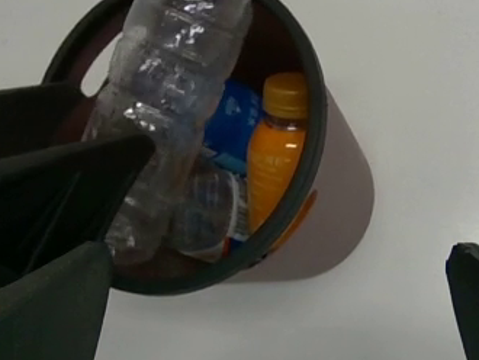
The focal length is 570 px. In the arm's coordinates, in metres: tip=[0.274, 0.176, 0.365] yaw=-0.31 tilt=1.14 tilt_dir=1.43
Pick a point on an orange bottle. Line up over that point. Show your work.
Orange bottle: at (275, 147)
Where the gripper would land: (432, 301)
Gap right in the picture ≈ -0.075 m
Gap up in the picture ≈ 0.094 m
Picture right, in the arm's axes = (cos(yaw), sin(yaw)) = (cos(-0.31), sin(-0.31)) = (0.952, -0.305)
Picture up, in the arm's axes = (-sin(yaw), cos(yaw)) = (0.305, 0.952)
Move = gap right * picture right + gap up * picture up = -0.075 * (0.952, -0.305) + 0.094 * (0.305, 0.952) = (-0.043, 0.112) m
New position = tip + move = (0.274, 0.176) + (-0.043, 0.112) = (0.231, 0.288) m
Distance to move = sqrt((-0.043)^2 + 0.112^2) = 0.120 m
Lined up already (within 0.02 m)? 0.120 >= 0.02, so no
